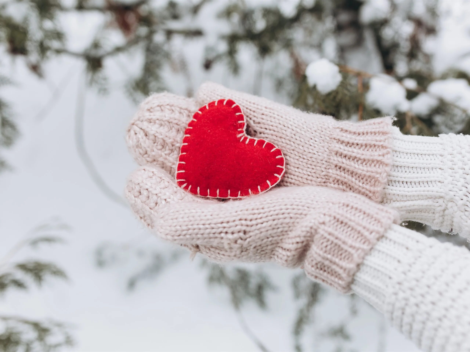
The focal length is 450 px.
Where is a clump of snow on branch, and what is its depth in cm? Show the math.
Pixel: (387, 95)
Edge pixels: (369, 82), (407, 109)
Span in pixels = sqrt((407 - 369)^2 + (109 - 82)^2) = 47 px
Actual span: about 5.9 cm
Distance from the camera = focal length * actual span / span in pixels = 450 * 5.9 / 47 = 56.5 cm
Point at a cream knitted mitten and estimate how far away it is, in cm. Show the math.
Pixel: (265, 224)
Edge pixels: (131, 205), (376, 241)
Span in pixels = sqrt((376 - 131)^2 + (241 - 205)^2) = 248 px
Actual span: about 23.0 cm
Distance from the camera = focal length * actual span / span in pixels = 450 * 23.0 / 248 = 41.7 cm
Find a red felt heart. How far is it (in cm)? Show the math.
Pixel: (226, 155)
Edge pixels: (184, 132), (276, 183)
Span in pixels = sqrt((276 - 184)^2 + (183 - 132)^2) = 105 px
Actual span: about 10.7 cm
Distance from the camera = focal length * actual span / span in pixels = 450 * 10.7 / 105 = 45.9 cm
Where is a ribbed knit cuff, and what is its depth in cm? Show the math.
Pixel: (346, 240)
Edge pixels: (316, 280), (375, 203)
Span in pixels = sqrt((375 - 316)^2 + (280 - 203)^2) = 97 px
Actual span: about 8.6 cm
Distance from the camera = focal length * actual span / span in pixels = 450 * 8.6 / 97 = 39.9 cm
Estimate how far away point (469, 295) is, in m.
0.353
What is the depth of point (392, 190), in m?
0.445
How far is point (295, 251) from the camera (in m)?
0.417
